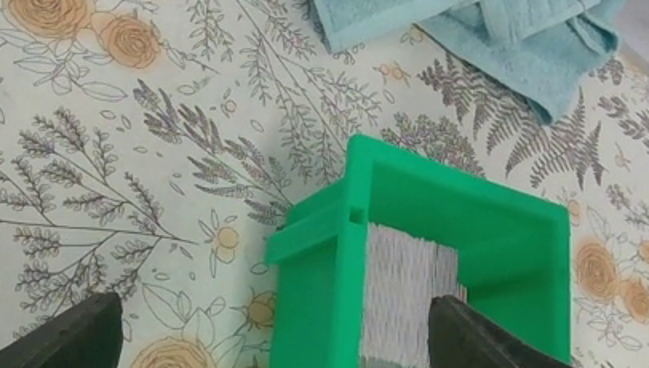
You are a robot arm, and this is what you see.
greater camera distance (point (413,36), point (243,204)):
Point (413,36).
distance from point (421,28) to point (413,36):
0.4 inches.
farther from camera (point (433,287) vs point (590,340)):
Point (590,340).
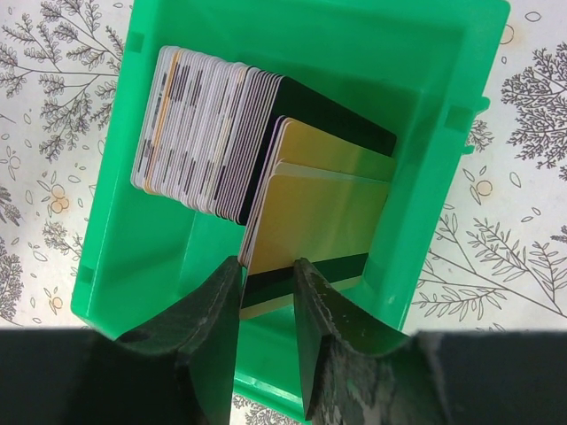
greater camera distance (point (462,159), point (242,314)):
Point (462,159).
distance from point (11,81) to point (462,159):
10.6 inches.
farther from camera (point (164,130) vs point (79,208)):
Point (79,208).
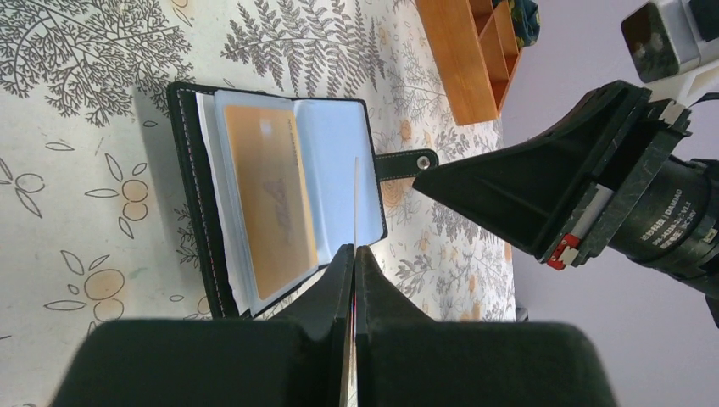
greater camera distance (point (364,97), point (638,363)):
Point (638,363).
distance from point (120,73) to point (334,47):
5.7 inches.
farther from camera (point (334,47) vs point (120,73)):
Point (334,47).
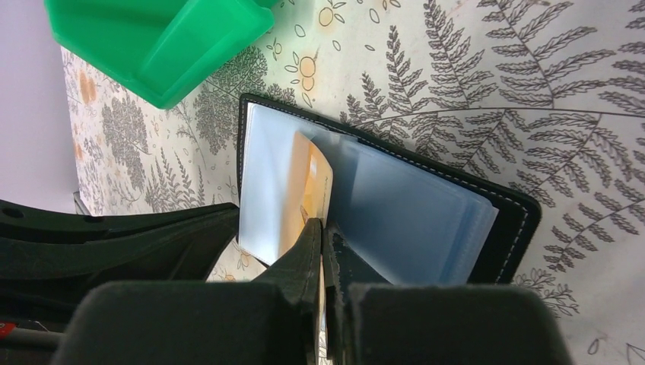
greater camera distance (point (77,32), point (332,173)):
Point (77,32).
distance from point (78,121) to point (274,239):
19.4 inches.
farther from camera (point (69,100) vs point (274,239)):
Point (69,100).
